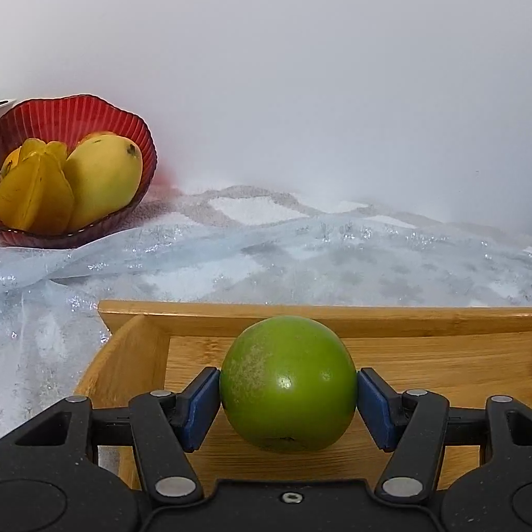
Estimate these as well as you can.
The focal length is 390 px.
### Would pushing the green fruit near 289,382 to the left, as seen from the camera, move it toward the mango near 103,178?
Yes

### If a hand at the photo's centre reaches for the red bowl near 85,108, does it go left or right?
Left

### With +z pointing forward from the camera, does the green fruit near 289,382 have the lesser z coordinate compared with the mango near 103,178?
Yes

### If the starfruit near 33,192 slid sideways at a constant speed, which way, right or left, would get it out of the photo sooner?
Left

### If x-coordinates increased from the right edge toward the left edge, would the green fruit near 289,382 have a lower x-coordinate than the mango near 103,178?
Yes

### Sorting the green fruit near 289,382 and the mango near 103,178 by pixel row counted from the top, largest first, which ends up first in the list: the mango near 103,178 or the green fruit near 289,382?
The green fruit

